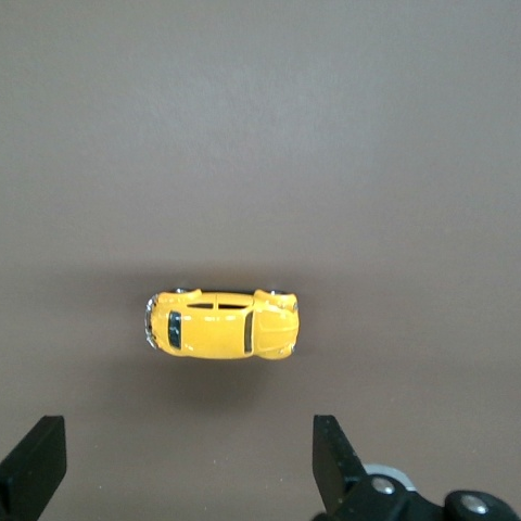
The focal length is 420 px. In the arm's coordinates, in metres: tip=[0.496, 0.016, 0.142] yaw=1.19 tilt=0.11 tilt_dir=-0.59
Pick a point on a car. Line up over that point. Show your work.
Car: at (221, 323)
Spot straight below the gripper: (205, 325)
Gap right in the picture ≈ 0.012 m
Gap up in the picture ≈ 0.000 m
Picture right, in the arm's axes = (cos(yaw), sin(yaw)) = (cos(1.19), sin(1.19)) = (0.372, 0.928)
Picture up, in the arm's axes = (-sin(yaw), cos(yaw)) = (-0.928, 0.372)
Move = gap right × picture right + gap up × picture up = 0.012 × (0.372, 0.928) + 0.000 × (-0.928, 0.372) = (0.004, 0.011) m
New position = tip + move = (0.496, 0.016) + (0.004, 0.011) = (0.500, 0.027) m
Distance to move = √(0.004² + 0.011²) = 0.012 m
Lined up before moving (within 0.02 m)? 0.012 < 0.02, so yes
